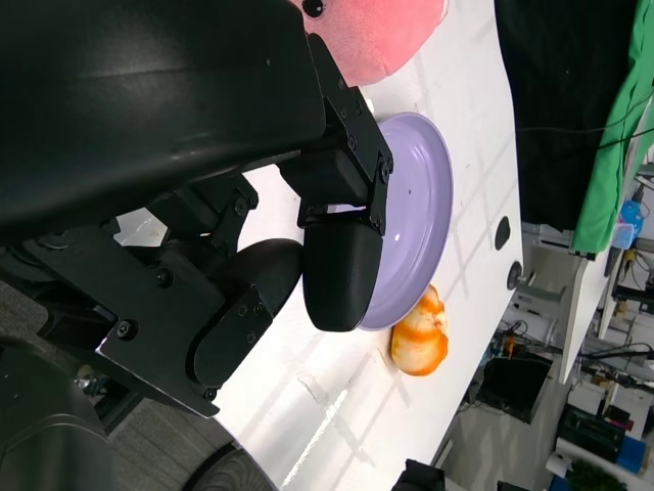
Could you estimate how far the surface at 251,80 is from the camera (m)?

Somewhere near 0.076 m.

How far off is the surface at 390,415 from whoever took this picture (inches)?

Estimated at 20.2 in.

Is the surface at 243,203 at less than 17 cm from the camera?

Yes

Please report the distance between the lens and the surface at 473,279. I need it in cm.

I'd estimate 62.1 cm.

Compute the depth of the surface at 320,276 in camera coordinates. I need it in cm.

Depth: 13.2 cm.

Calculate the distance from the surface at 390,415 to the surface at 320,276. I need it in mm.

Close to 440 mm.

